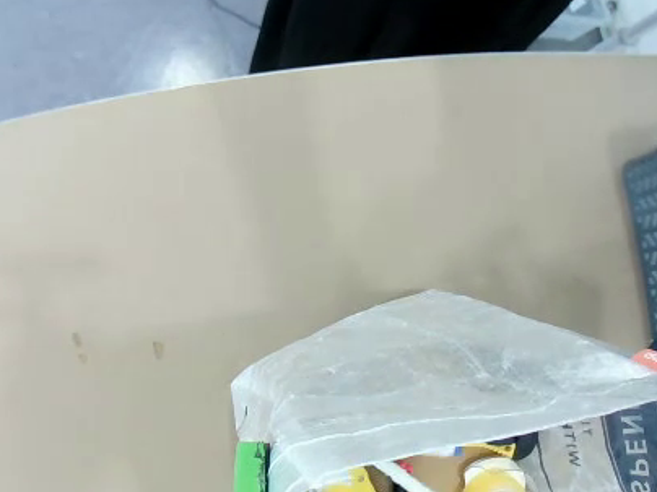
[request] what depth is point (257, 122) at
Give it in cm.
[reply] Looks like 43.8 centimetres.
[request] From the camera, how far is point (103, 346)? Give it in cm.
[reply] Close to 39.0 centimetres.
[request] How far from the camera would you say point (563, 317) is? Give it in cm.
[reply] Somewhere near 48.3 centimetres.
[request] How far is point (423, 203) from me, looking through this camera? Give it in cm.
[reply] Close to 46.3 centimetres.
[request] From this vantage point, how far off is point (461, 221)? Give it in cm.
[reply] Close to 46.9 centimetres.
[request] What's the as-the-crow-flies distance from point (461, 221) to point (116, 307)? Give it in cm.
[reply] Looks like 27.3 centimetres.
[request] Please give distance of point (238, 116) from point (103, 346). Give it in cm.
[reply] About 19.6 centimetres, straight-line.
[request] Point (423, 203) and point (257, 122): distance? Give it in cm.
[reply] ~14.3 centimetres
